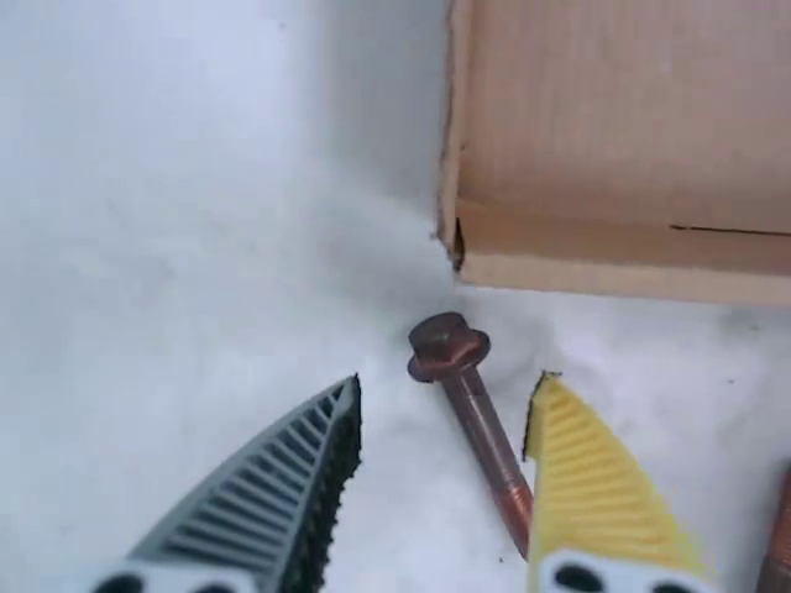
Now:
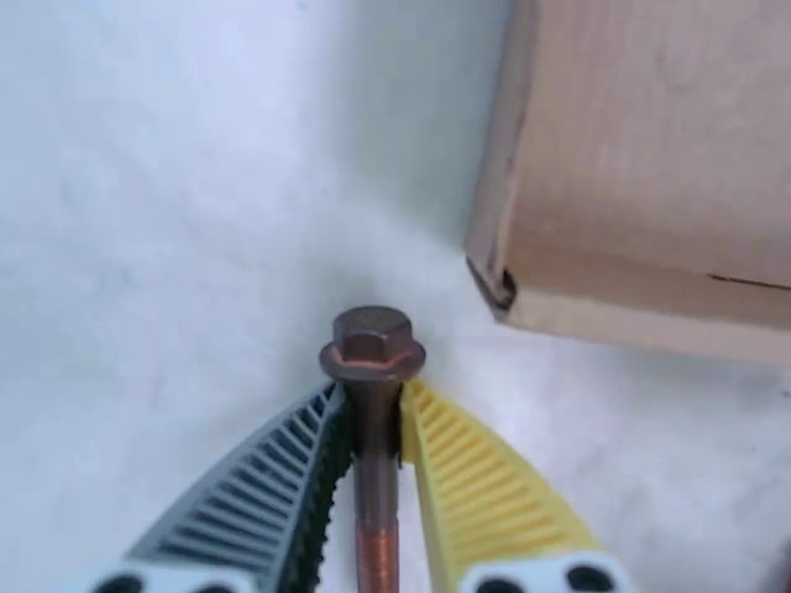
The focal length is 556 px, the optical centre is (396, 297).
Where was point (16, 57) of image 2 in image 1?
[12, 91]
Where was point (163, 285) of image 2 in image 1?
[165, 277]
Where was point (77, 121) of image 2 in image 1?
[72, 142]
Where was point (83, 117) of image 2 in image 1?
[77, 138]
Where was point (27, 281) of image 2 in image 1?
[50, 284]
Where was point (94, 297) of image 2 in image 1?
[108, 293]
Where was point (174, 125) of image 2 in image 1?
[156, 136]
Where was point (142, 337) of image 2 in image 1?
[153, 324]
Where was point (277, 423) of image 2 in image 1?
moved
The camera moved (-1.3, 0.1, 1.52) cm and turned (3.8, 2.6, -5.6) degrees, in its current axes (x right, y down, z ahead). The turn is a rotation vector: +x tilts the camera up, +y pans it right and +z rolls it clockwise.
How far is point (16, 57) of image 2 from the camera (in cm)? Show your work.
In image 1: (12, 91)
Lens distortion: small
Corrected for the turn = (12, 91) rotated by (-3.8, -2.6, 5.6) degrees = (4, 89)
Shift in y = 89 - 57 = 32 px
Pixels from centre = 89 - 297 = -208 px
Depth = (focal length × move down - pixels from centre × move ahead) / shift = (556 × 0.1 - (-208) × 1.52) / 32 = (55.6 - (-316.16)) / 32 = 371.76 / 32 = 11.6 cm
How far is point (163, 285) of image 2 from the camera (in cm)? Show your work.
In image 1: (165, 277)
Lens distortion: small
Corrected for the turn = (165, 277) rotated by (-3.8, -2.6, 5.6) degrees = (137, 290)
Shift in x = 137 - 163 = -26 px
Pixels from centre = 137 - 396 = -259 px
Depth = (focal length × move right - pixels from centre × move ahead) / shift = (556 × (-1.3) - (-259) × 1.52) / (-26) = (-722.8 - (-393.68)) / (-26) = -329.12 / (-26) = 12.7 cm
